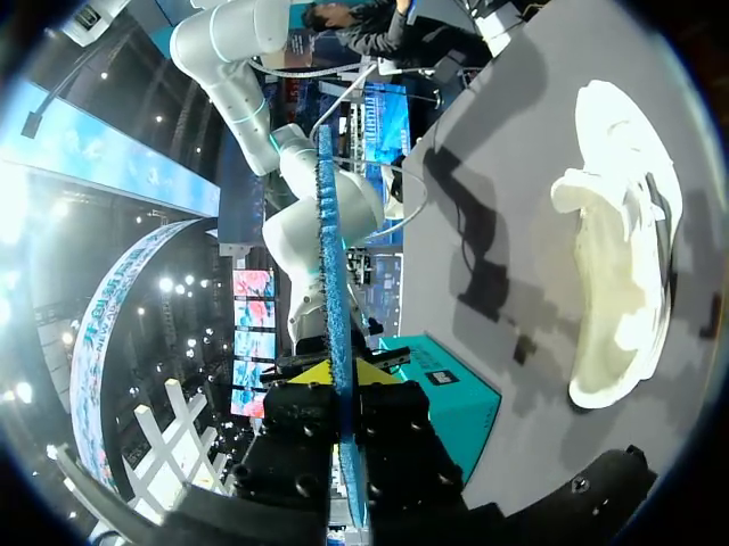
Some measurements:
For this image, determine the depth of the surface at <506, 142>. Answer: 304 millimetres.
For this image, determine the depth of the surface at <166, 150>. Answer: 3350 millimetres.
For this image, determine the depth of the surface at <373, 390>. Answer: 78 millimetres.
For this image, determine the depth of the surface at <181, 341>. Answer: 4408 millimetres.
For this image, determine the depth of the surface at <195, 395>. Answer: 4541 millimetres.
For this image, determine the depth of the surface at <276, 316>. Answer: 6150 millimetres.
